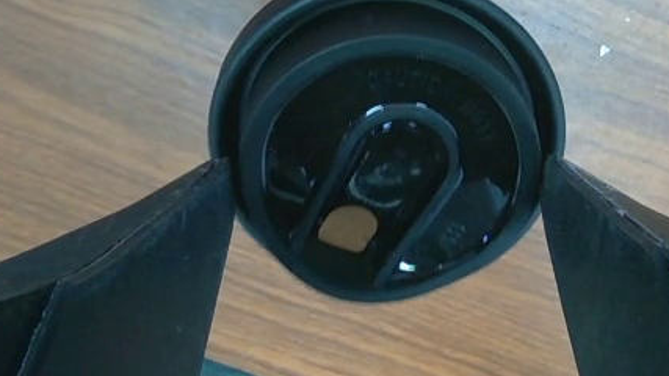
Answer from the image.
**How far must the end effector move forward until its tips are level with the black lid?**
0.5 centimeters

